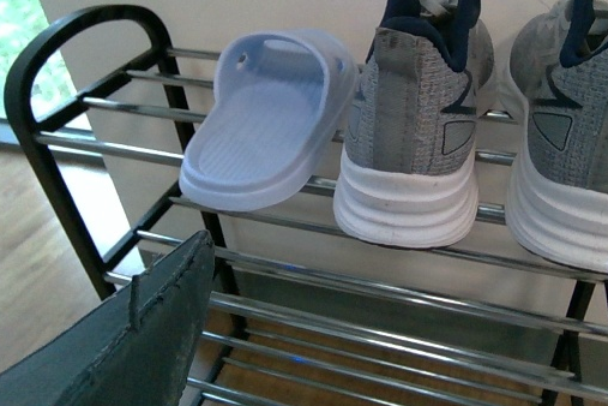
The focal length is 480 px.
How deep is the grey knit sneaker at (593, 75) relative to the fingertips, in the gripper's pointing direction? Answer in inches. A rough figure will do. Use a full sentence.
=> The approach-axis offset between the TCP and the grey knit sneaker at (593, 75) is 5 inches.
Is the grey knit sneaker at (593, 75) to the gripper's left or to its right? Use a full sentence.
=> Relative to my fingers, the grey knit sneaker at (593, 75) is on my right.
